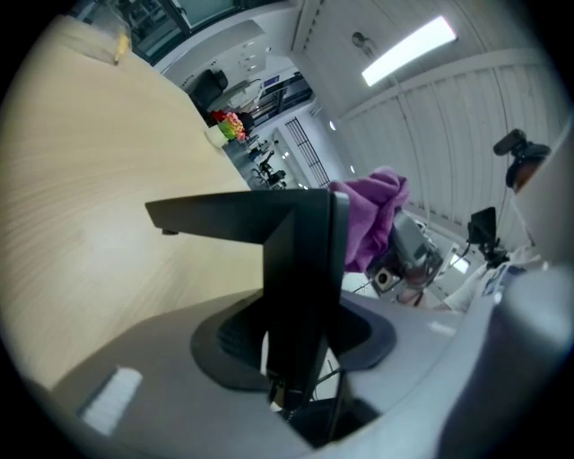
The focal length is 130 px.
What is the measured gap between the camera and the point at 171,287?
13.2 cm

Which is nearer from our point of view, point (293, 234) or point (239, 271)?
point (293, 234)

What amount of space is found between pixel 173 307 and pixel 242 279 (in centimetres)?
17.1

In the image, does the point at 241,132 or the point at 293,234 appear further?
the point at 241,132

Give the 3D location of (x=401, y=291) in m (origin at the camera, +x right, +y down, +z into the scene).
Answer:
(0.179, 0.105, 0.165)

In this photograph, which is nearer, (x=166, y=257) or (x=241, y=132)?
(x=166, y=257)

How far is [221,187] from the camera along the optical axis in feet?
1.469

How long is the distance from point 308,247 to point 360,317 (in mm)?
45

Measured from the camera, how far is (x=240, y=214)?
71mm

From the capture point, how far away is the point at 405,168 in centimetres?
163.7

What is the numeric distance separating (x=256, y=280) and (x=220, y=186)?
1.125 ft

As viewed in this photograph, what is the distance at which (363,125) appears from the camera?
1.898 metres

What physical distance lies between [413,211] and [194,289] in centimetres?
274.6

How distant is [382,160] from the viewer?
2041mm

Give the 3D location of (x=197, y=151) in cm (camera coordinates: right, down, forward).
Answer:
(-32.0, -26.1, 39.1)

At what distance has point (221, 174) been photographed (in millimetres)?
513

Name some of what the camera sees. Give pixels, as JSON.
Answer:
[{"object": "cloth", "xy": [368, 215]}]

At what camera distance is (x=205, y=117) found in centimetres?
198.6
